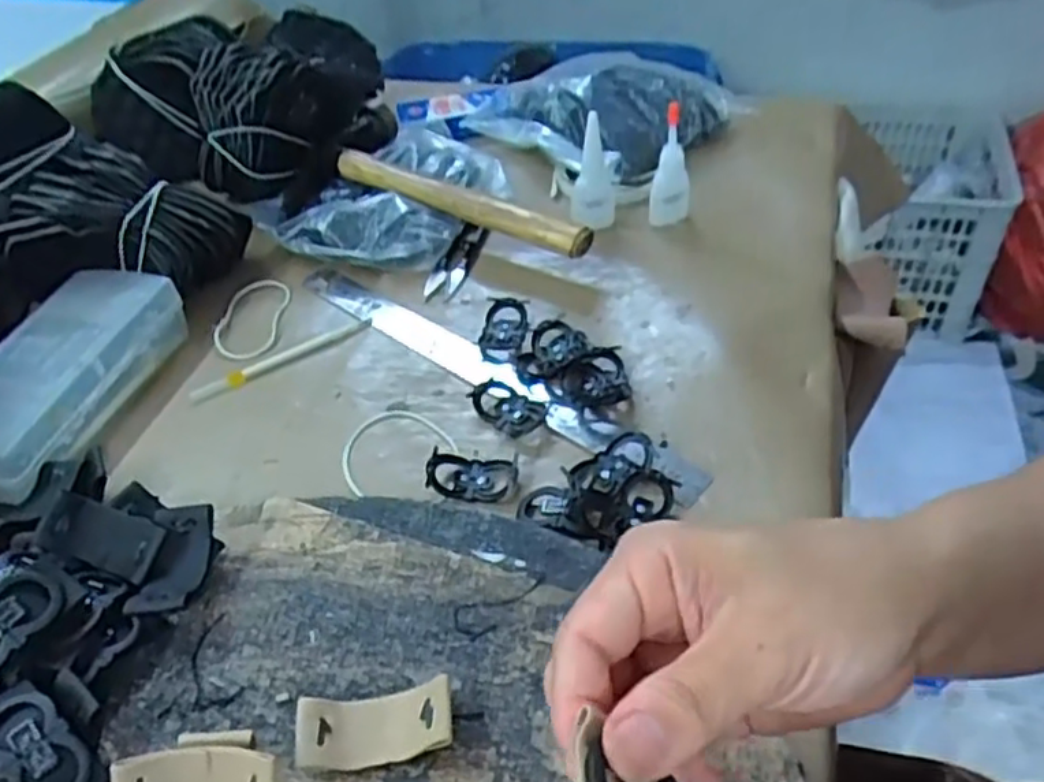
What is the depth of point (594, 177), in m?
0.586
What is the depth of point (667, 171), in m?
0.589
